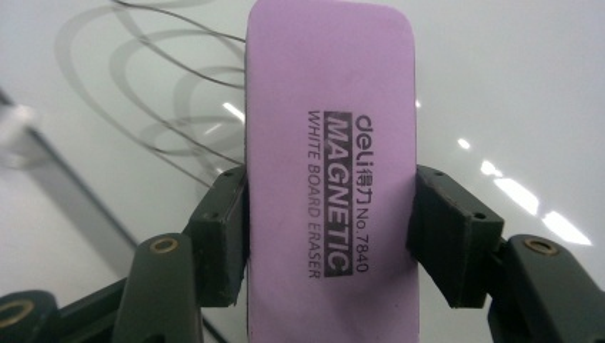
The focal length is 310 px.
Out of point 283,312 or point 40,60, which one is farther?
point 40,60

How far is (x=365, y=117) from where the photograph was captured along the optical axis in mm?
84

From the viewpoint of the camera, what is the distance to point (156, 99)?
135 mm

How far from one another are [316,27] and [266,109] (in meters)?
0.025

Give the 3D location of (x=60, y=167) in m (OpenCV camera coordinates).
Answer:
(-0.130, -0.002, 0.166)

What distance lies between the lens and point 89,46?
14.1 centimetres

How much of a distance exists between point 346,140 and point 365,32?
0.097 feet

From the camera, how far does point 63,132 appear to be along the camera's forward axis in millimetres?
141

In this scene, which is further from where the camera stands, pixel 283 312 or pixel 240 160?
pixel 240 160

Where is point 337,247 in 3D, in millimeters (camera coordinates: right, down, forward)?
(10, 21, 84)

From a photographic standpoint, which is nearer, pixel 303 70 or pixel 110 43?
pixel 303 70

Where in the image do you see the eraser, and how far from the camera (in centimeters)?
(328, 163), 8.3 centimeters

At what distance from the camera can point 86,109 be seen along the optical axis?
140 mm

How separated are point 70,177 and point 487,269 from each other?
0.192 meters

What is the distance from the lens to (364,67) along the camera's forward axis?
0.272ft

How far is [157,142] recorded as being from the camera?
134 millimetres

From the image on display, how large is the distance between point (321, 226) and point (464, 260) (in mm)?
35

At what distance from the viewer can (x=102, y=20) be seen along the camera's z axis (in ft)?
0.462
